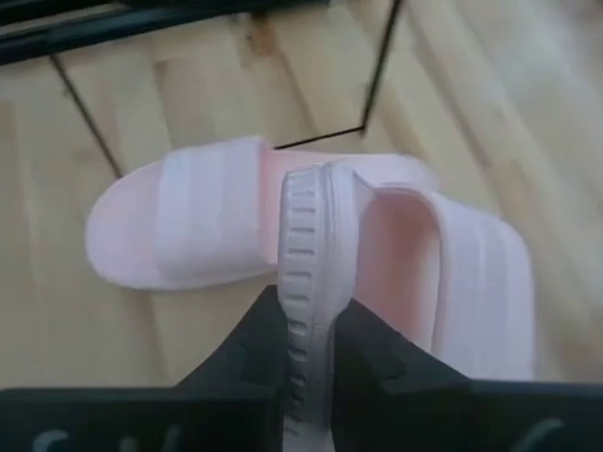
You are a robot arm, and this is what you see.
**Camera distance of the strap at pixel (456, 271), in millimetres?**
133 millimetres.

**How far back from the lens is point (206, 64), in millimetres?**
411 millimetres.

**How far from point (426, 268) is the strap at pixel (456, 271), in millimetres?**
12 millimetres.

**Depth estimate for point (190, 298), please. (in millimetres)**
325 millimetres.

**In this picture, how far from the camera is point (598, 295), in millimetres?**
364 millimetres.

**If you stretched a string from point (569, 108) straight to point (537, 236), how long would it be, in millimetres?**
149 millimetres.

